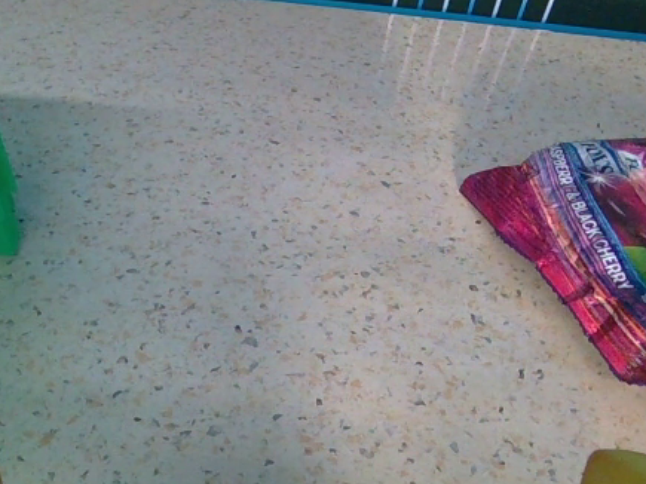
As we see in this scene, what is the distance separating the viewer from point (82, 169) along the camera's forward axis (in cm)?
25.3

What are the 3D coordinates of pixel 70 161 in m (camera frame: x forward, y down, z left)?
(0.257, -0.037, 0.114)

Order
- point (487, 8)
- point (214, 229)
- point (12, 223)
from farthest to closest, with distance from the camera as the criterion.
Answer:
1. point (487, 8)
2. point (214, 229)
3. point (12, 223)

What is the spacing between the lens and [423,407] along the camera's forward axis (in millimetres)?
190

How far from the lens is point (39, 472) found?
15.8 cm

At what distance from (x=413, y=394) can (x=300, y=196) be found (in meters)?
0.103

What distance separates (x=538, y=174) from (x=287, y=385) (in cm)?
13.5

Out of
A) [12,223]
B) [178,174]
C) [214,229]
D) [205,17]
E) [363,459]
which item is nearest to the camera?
[363,459]

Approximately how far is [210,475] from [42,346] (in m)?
0.074

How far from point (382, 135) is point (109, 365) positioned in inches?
6.99

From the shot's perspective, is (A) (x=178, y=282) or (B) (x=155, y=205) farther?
(B) (x=155, y=205)

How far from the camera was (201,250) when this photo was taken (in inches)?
8.96

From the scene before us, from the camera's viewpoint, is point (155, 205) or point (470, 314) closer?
point (470, 314)

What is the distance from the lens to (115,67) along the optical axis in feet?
1.039

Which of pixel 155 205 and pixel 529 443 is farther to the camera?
pixel 155 205

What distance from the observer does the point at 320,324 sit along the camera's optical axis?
209 millimetres

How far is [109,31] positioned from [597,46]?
313mm

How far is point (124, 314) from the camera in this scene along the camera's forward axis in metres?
0.201

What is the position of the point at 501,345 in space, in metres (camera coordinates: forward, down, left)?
(0.213, 0.037, -0.064)

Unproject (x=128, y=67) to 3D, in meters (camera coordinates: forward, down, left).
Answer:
(0.318, -0.096, 0.108)

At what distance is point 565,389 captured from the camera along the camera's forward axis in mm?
202

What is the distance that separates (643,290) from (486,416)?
0.230 ft

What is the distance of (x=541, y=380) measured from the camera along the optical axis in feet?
0.668
